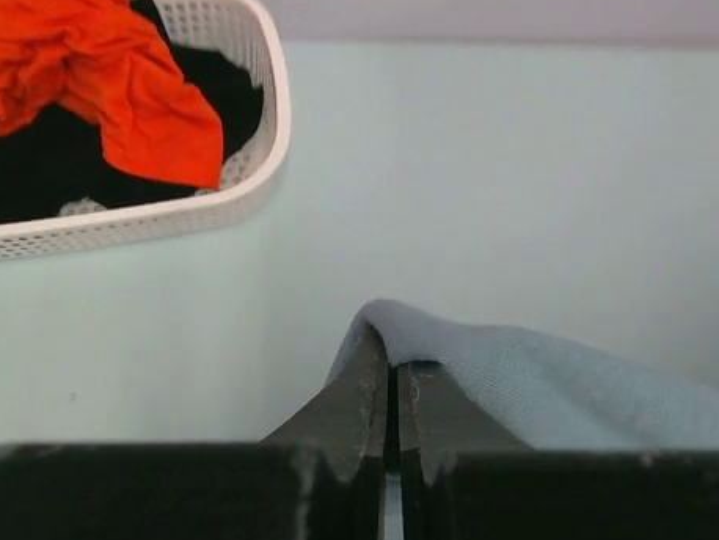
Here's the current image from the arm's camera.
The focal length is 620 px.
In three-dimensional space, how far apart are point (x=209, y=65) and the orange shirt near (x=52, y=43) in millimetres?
about 142 millimeters
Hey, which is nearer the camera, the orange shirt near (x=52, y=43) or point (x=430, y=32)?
the orange shirt near (x=52, y=43)
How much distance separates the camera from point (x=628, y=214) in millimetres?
about 584 millimeters
